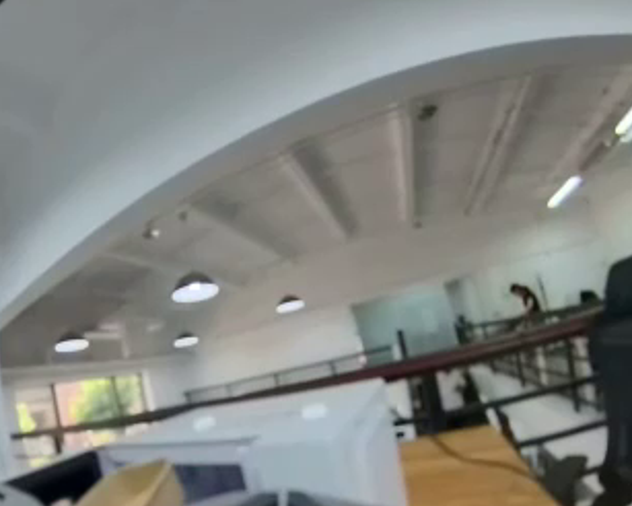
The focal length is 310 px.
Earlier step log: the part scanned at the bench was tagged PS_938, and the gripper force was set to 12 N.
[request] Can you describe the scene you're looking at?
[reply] I'm looking up at a tilted, blurry view of a large white indoor space with a wide arch, ceiling beams and several lit lamps. A dark railing runs across the view, with a person in dark clothing beyond it on the right and windows at the lower left. In the foreground there's a large white object beside a wooden surface.
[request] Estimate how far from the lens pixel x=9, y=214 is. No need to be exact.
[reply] 7 feet
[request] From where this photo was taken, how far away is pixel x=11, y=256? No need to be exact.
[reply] 7 feet
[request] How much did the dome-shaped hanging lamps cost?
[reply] Can't tell from the photo
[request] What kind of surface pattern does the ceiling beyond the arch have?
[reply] Parallel raised beams
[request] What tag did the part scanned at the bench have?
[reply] The part scanned at the bench was tagged PS_938.
